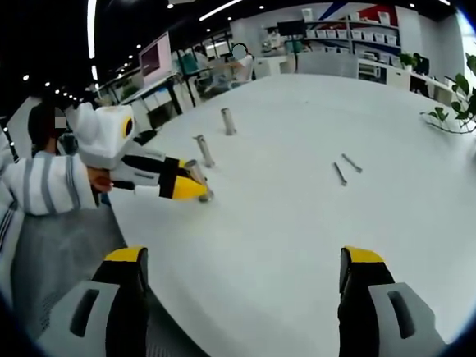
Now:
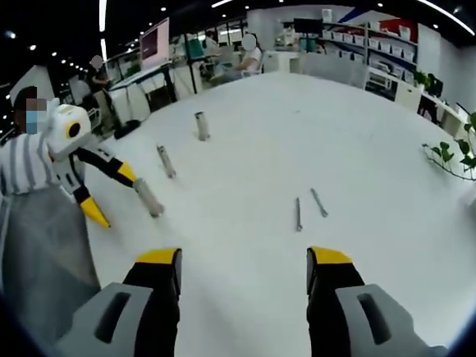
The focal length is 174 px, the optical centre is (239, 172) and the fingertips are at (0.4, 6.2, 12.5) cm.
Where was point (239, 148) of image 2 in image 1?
[266, 135]
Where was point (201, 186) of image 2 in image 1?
[243, 169]
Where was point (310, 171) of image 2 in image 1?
[335, 142]
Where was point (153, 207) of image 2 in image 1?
[204, 193]
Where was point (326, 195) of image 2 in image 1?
[355, 157]
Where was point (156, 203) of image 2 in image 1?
[207, 190]
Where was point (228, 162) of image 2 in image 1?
[262, 147]
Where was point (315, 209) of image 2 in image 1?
[350, 168]
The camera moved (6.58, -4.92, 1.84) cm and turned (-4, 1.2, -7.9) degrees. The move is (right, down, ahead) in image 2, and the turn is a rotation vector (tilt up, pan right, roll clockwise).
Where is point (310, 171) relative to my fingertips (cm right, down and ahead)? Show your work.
In image 1: (335, 142)
Lens distortion: too large to triangulate
Estimated depth ≈ 27.5 cm
Right of the camera ≈ 12.0 cm
Down from the camera ≈ -0.3 cm
From the fingertips = (right, down, depth) − fingertips = (12.0, -0.3, 27.5) − (0.4, 6.2, 12.5) = (11.6, -6.5, 15.0) cm
Between the fingers? no
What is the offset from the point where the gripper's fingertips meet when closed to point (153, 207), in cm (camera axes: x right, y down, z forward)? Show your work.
In image 1: (204, 193)
Lens distortion: too large to triangulate
Estimated depth ≈ 22.3 cm
Right of the camera ≈ -12.3 cm
Down from the camera ≈ 4.9 cm
From the fingertips = (right, down, depth) − fingertips = (-12.3, 4.9, 22.3) − (0.4, 6.2, 12.5) = (-12.7, -1.3, 9.8) cm
Between the fingers? no
